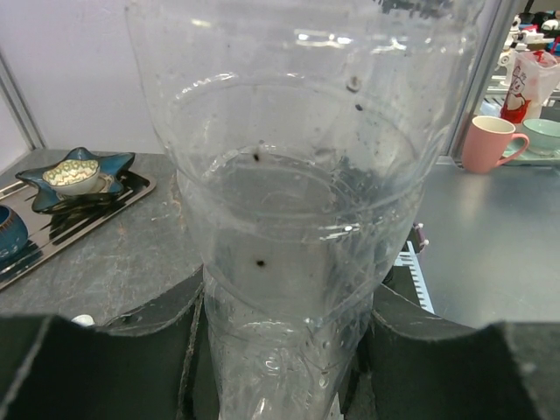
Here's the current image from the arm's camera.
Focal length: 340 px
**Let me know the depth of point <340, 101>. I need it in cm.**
around 7.1 centimetres

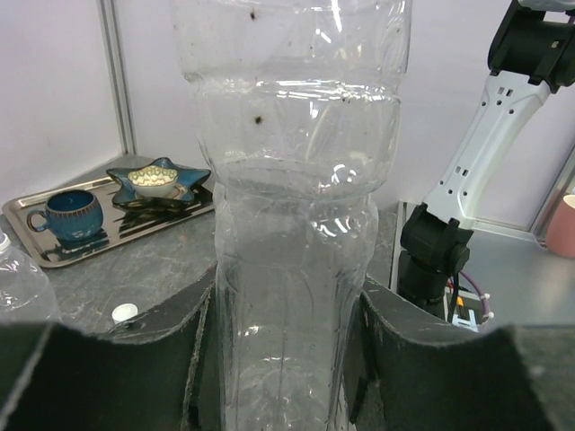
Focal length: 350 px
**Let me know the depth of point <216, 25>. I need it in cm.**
around 7.1 centimetres

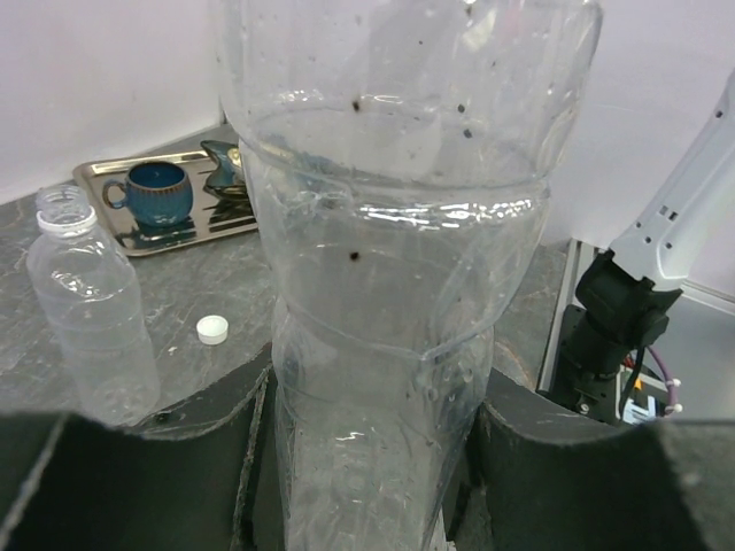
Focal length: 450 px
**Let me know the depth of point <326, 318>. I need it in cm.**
around 8.1 centimetres

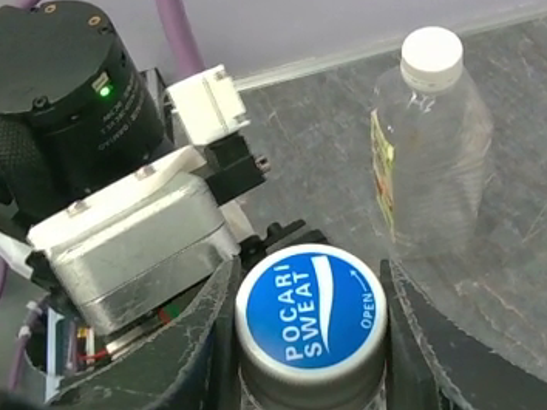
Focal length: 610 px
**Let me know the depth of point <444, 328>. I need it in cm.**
around 9.9 centimetres

